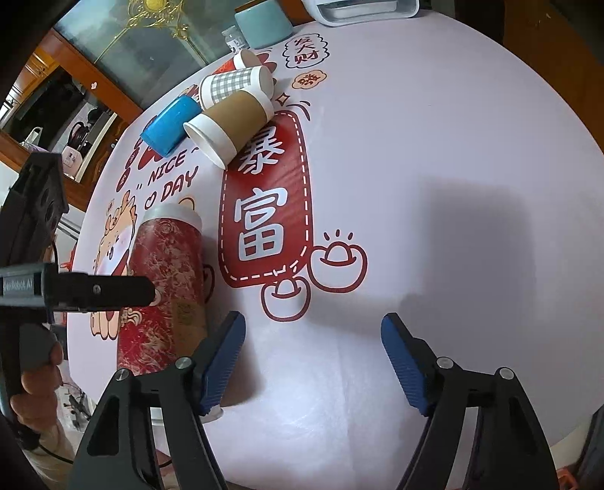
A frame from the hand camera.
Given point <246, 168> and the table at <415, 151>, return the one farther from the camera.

point <246, 168>

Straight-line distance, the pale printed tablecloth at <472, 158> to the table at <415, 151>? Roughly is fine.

approx. 2 in

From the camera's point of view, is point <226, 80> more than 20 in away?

no

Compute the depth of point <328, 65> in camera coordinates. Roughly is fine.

approx. 10 in

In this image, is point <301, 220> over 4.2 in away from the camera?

yes

